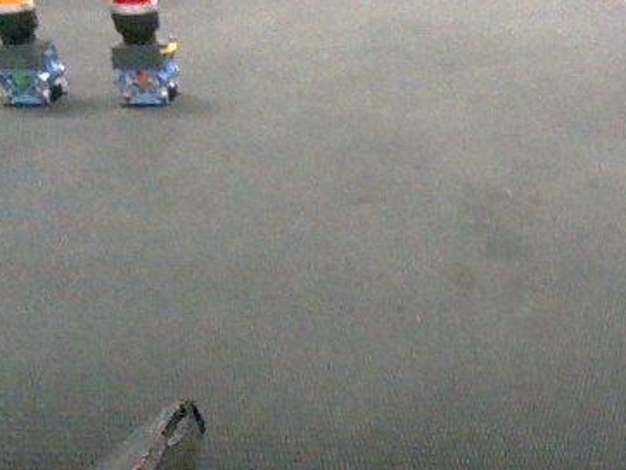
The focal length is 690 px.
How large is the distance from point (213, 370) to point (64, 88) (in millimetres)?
343

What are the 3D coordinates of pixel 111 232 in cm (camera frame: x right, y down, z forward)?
(-8.9, 0.0, 33.2)

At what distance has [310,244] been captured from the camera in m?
0.31

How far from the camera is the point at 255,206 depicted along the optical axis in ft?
1.14

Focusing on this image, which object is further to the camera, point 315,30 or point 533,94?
point 315,30

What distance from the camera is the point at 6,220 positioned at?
0.35 meters

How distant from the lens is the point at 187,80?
0.55 metres

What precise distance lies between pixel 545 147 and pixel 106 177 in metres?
0.25

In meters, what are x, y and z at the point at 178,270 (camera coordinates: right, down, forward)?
(-0.054, 0.015, 0.298)

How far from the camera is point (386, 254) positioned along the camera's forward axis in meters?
0.30

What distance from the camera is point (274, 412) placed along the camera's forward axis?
22.4 cm

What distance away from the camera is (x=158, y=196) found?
365mm

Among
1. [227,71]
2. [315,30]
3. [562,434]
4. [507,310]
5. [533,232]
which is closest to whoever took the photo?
[562,434]

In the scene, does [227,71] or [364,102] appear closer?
[364,102]

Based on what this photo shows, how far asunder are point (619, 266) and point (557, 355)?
68 mm

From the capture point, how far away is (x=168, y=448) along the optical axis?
0.09 m

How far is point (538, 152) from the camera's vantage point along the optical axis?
0.40 metres

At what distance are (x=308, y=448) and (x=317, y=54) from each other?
47.0 centimetres

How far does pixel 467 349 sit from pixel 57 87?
14.98 inches

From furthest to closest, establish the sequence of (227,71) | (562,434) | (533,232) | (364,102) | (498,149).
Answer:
(227,71), (364,102), (498,149), (533,232), (562,434)

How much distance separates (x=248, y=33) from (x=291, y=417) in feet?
1.81

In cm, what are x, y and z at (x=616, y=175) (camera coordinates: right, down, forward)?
(16.4, -3.3, 36.2)

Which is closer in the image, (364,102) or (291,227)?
(291,227)
